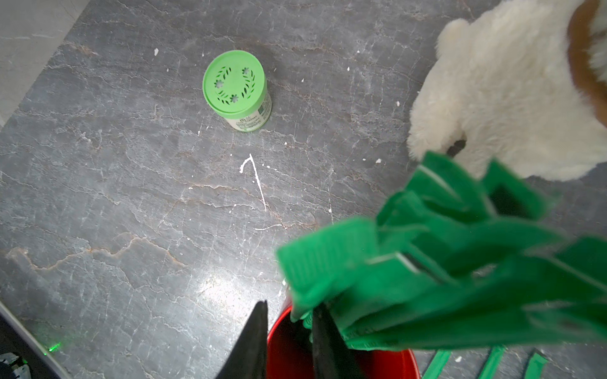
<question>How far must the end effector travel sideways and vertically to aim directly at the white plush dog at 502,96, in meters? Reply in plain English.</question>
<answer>The offset is 0.150 m to the right and 0.076 m up.</answer>
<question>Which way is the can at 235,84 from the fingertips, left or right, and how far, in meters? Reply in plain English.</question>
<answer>Should be 0.062 m to the left.</answer>
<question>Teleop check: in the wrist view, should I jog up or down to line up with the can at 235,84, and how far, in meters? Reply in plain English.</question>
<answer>Move 0.081 m up.</answer>
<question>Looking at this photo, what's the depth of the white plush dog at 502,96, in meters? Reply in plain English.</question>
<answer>It's roughly 0.152 m from the lens.</answer>
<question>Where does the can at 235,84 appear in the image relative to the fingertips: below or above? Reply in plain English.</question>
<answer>In the image, the can at 235,84 is above the fingertips.</answer>
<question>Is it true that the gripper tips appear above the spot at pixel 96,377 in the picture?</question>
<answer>Yes.</answer>
